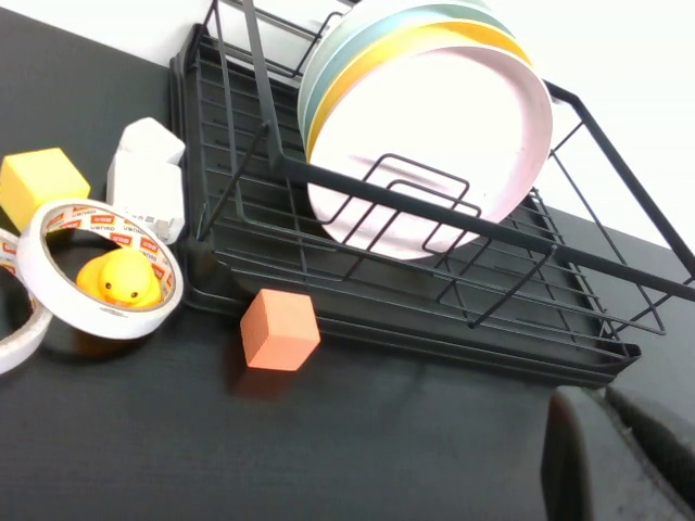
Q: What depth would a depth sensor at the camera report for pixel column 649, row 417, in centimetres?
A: Approximately 10 centimetres
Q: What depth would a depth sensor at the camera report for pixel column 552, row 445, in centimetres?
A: Approximately 11 centimetres
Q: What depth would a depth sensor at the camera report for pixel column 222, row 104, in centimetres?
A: Approximately 57 centimetres
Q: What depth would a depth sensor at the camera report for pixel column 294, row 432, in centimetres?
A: Approximately 41 centimetres
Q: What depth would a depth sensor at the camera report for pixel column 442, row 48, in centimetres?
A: Approximately 48 centimetres
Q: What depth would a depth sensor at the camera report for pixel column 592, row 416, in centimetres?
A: Approximately 10 centimetres
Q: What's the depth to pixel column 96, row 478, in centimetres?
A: Approximately 33 centimetres
